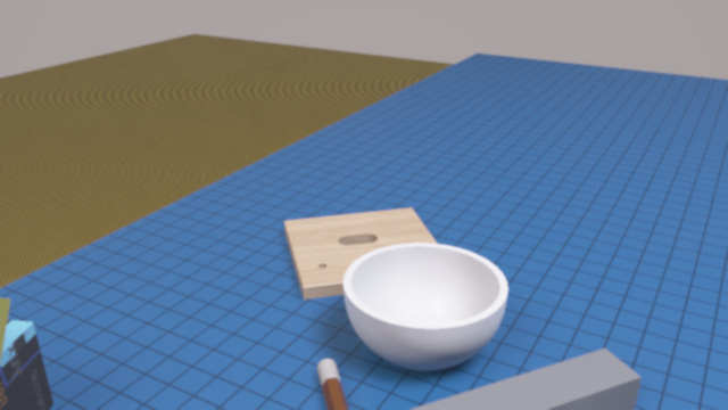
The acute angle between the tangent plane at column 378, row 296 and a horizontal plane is 60°.
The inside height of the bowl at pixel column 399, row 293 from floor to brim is 3 centimetres.
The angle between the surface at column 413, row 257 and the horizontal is 85°.
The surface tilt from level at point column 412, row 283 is 64°.
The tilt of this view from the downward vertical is 66°.
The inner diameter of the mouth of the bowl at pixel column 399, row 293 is 8 centimetres.
